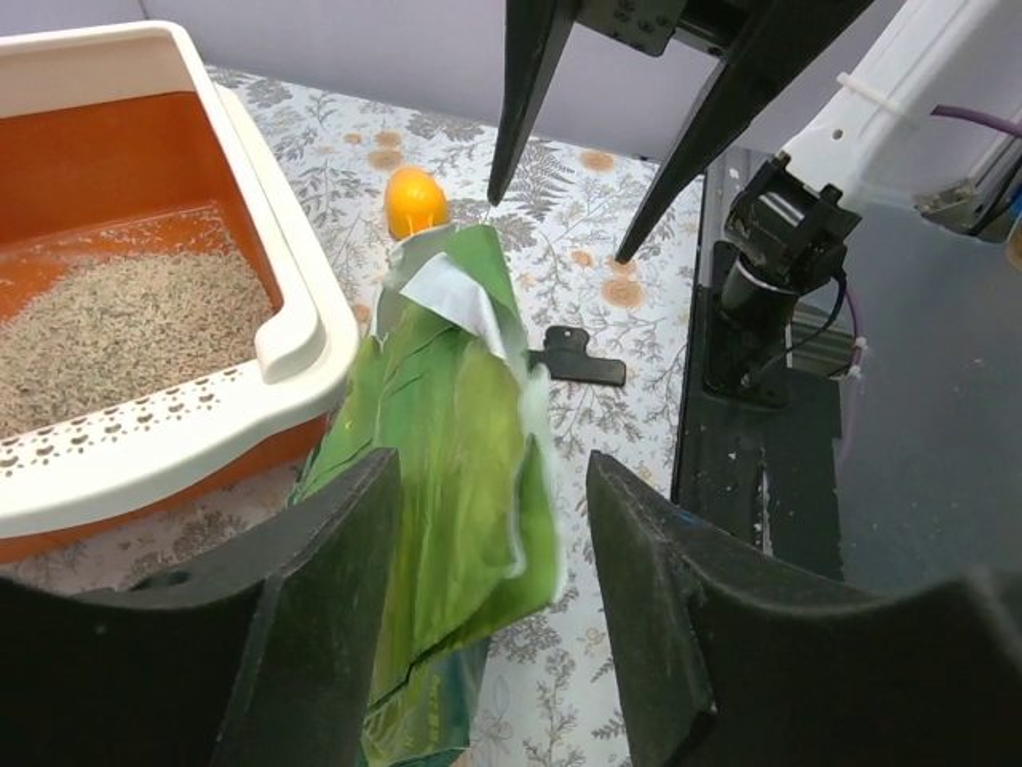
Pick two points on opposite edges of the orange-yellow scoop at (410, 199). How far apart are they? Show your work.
True size ≈ 5.3 cm
Edge pixels: (387, 208), (440, 190)
Size in pixels = √((440 − 387)² + (208 − 190)²) = 56 px
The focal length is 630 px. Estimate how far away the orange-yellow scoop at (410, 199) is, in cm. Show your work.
Distance = focal length × true size / size in pixels = 630 × 5.3 / 56 = 59.6 cm
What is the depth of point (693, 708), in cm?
6.5
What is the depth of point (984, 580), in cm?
3.3
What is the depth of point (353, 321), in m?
0.383
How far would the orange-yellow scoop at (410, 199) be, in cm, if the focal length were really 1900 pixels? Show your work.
Distance = focal length × true size / size in pixels = 1900 × 5.3 / 56 = 179.8 cm
